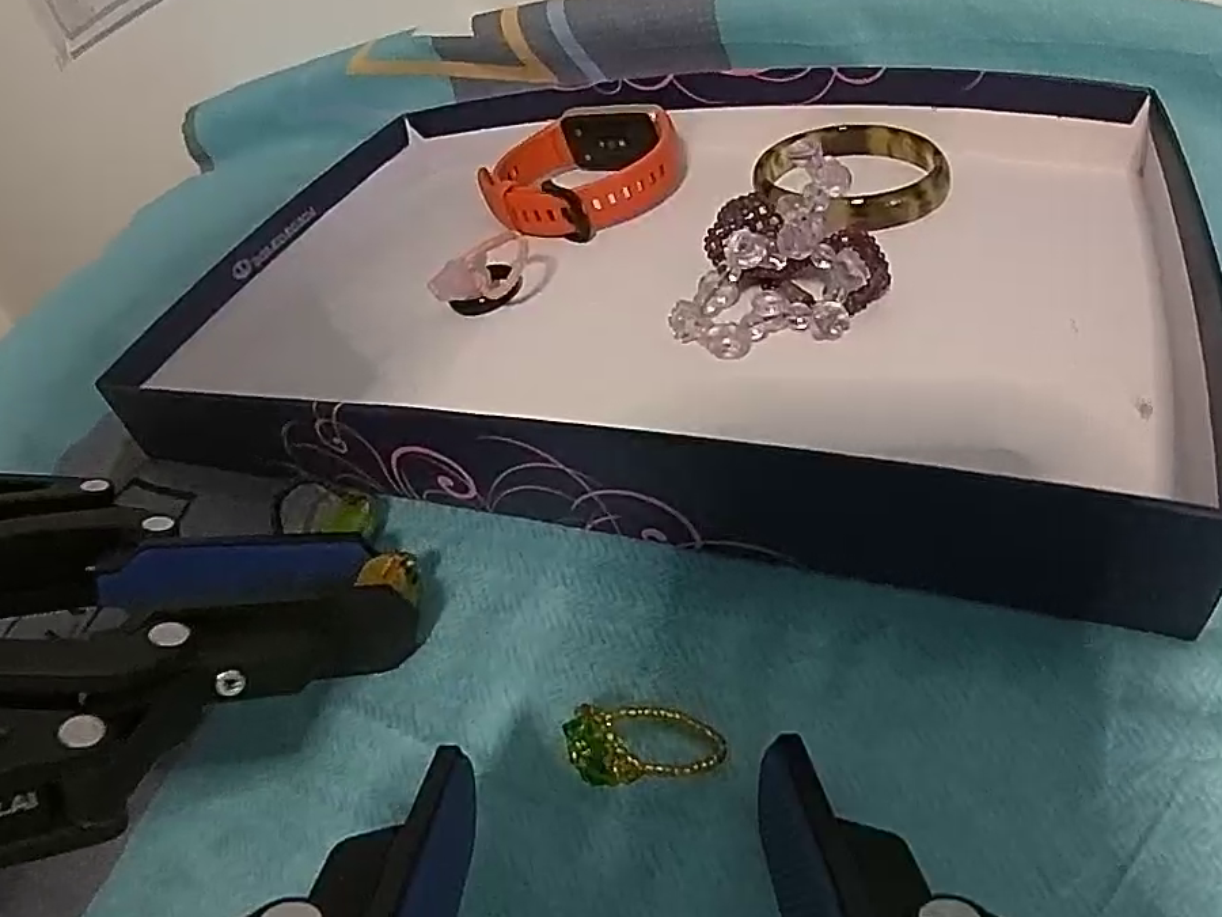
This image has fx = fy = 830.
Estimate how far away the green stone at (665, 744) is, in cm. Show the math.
Real size ≈ 2.7 cm
Edge pixels: (565, 747), (727, 743)
Size in pixels = sqrt((727 - 565)^2 + (747 - 743)^2) = 162 px
Depth = focal length * real size / size in pixels = 830 * 2.7 / 162 = 13.8 cm
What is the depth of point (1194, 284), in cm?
14.5
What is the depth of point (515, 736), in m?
0.147
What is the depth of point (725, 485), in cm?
14.1
